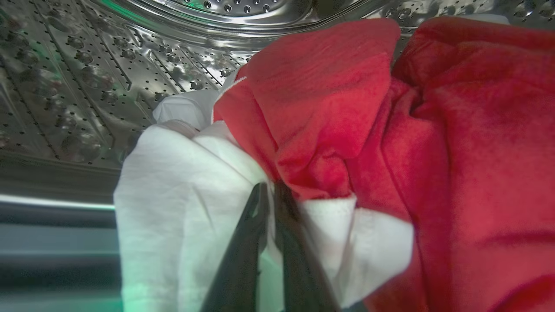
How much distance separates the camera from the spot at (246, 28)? approx. 30.1 centimeters
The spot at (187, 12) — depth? approx. 27.4 centimeters
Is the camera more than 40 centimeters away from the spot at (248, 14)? no
